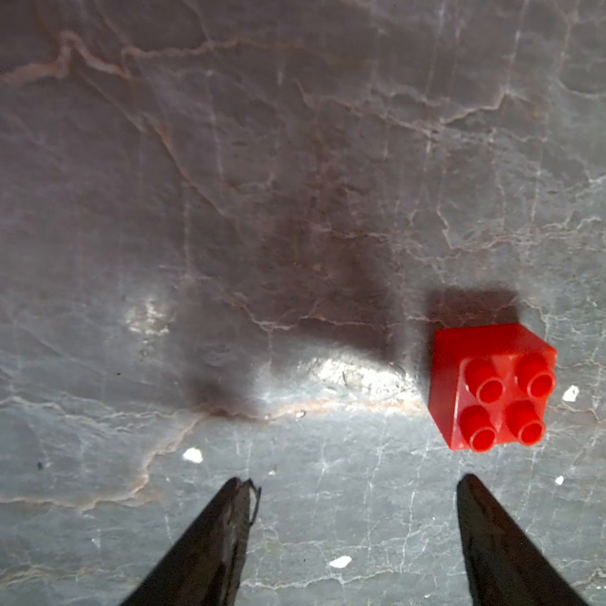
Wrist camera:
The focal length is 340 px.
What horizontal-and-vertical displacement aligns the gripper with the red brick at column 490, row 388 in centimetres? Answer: 4 cm to the right; 2 cm up.
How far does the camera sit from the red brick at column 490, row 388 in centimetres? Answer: Approximately 10 cm.
